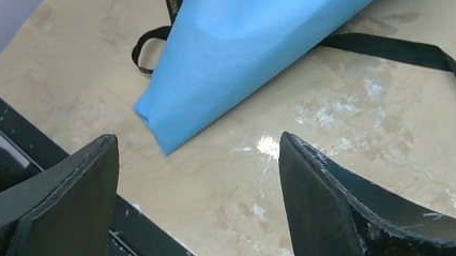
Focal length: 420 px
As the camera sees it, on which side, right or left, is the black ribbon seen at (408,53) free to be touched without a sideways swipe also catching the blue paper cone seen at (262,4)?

Right.

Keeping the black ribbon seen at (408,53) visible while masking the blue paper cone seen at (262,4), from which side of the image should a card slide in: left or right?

Left.

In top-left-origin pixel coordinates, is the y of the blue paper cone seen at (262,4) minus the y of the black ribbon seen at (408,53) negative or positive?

Negative.

